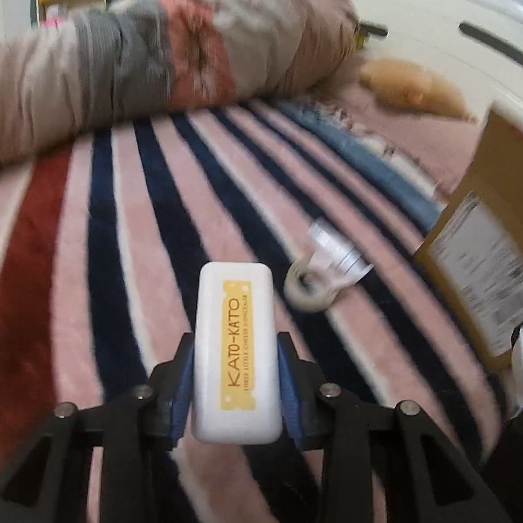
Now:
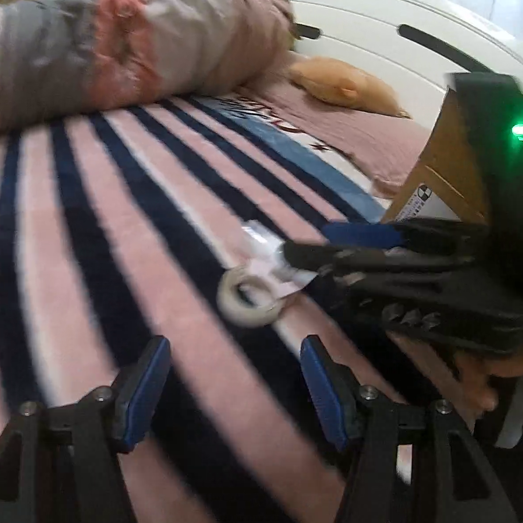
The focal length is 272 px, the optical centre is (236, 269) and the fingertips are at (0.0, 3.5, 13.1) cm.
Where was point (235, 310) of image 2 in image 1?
[297, 297]
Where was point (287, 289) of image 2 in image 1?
[342, 282]
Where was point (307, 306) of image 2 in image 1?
[360, 297]
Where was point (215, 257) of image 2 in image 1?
[285, 252]
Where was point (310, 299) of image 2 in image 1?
[363, 291]
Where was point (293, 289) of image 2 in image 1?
[348, 282]
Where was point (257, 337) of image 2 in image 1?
[312, 321]
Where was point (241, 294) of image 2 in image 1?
[302, 283]
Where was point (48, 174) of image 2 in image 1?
[137, 171]
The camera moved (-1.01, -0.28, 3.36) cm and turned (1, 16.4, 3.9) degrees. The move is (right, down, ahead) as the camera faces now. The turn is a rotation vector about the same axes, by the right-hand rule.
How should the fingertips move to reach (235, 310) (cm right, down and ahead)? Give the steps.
Match in image 1: (297, 297)
Lens distortion: too large to triangulate
Depth ≈ 16.5 cm
Right of the camera = (x - centre x) × depth / focal length = (235 - 236) × 16.5 / 272 = -0.1 cm
Down from the camera = (y - centre y) × depth / focal length = (310 - 269) × 16.5 / 272 = 2.5 cm
From the fingertips = (right, down, depth) - fingertips = (-0.1, 2.5, 16.5) - (0.0, 3.5, 13.1) = (-0.1, -1.0, 3.4) cm
If I closed now, would that point be between the fingertips? no
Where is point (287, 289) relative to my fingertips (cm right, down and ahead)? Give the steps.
Match in image 1: (342, 282)
Lens distortion: too large to triangulate
Depth ≈ 17.3 cm
Right of the camera = (x - centre x) × depth / focal length = (287 - 236) × 17.3 / 272 = 3.2 cm
Down from the camera = (y - centre y) × depth / focal length = (289 - 269) × 17.3 / 272 = 1.3 cm
From the fingertips = (right, down, depth) - fingertips = (3.2, 1.3, 17.3) - (0.0, 3.5, 13.1) = (3.2, -2.2, 4.2) cm
If I closed now, would that point be between the fingertips? no
